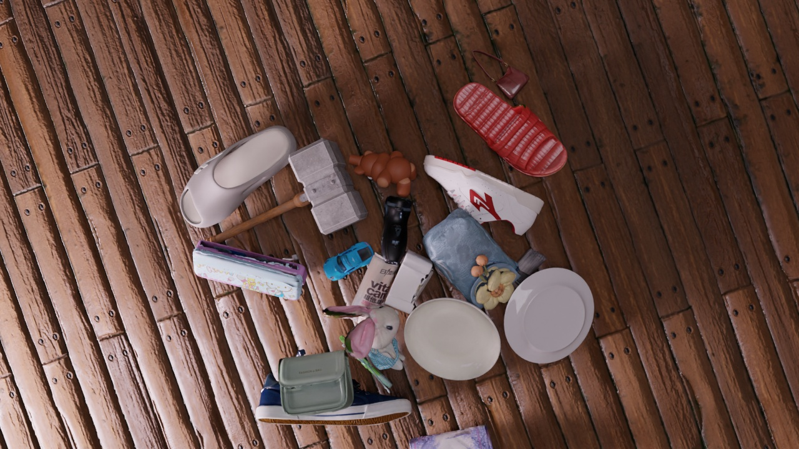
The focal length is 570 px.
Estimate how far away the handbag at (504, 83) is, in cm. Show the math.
Edge pixels: (474, 49), (521, 90)
Physical span parallel to the image plane ≈ 12.0 cm
Span in the image = √((521 − 474)² + (90 − 49)²) = 62 px
Depth = focal length × physical span ÷ span in the image = 570 × 12.0 ÷ 62 = 110.3 cm
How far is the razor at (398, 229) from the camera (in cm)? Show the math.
Edge pixels: (399, 196), (390, 263)
Physical span parallel to the image plane ≈ 12.7 cm
Span in the image = √((399 − 390)² + (263 − 196)²) = 68 px
Depth = focal length × physical span ÷ span in the image = 570 × 12.7 ÷ 68 = 106.5 cm
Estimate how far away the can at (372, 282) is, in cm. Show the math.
Edge pixels: (377, 253), (355, 305)
Physical span parallel to the image plane ≈ 10.8 cm
Span in the image = √((377 − 355)² + (305 − 253)²) = 56 px
Depth = focal length × physical span ÷ span in the image = 570 × 10.8 ÷ 56 = 109.9 cm
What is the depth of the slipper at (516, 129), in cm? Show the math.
Edge pixels: (465, 84), (555, 173)
Physical span parallel to the image plane ≈ 23.8 cm
Span in the image = √((555 − 465)² + (173 − 84)²) = 127 px
Depth = focal length × physical span ÷ span in the image = 570 × 23.8 ÷ 127 = 106.8 cm
